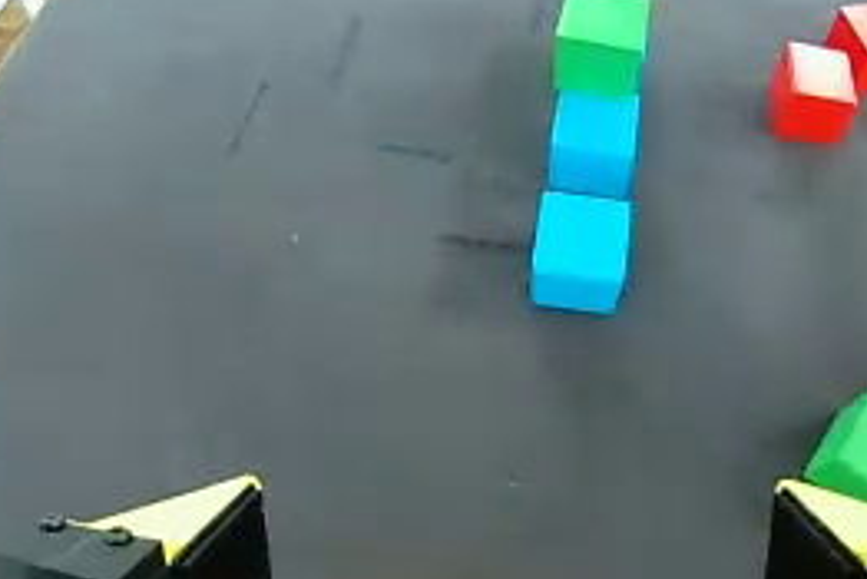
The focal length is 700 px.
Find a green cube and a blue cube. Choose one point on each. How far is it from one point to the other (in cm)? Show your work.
Green cube: pixel (603, 21), depth ≈ 23.5 cm
Blue cube: pixel (584, 236), depth ≈ 22.9 cm
Difference across the image ≈ 7.6 cm
Depth difference = 23.5 − 22.9 = 0.6 cm
Distance = √(difference across the image² + depth difference²) = √(7.6² + 0.6²) = 7.6 cm
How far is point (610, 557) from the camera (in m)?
0.21
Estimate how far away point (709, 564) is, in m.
0.20
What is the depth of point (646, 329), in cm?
24.5
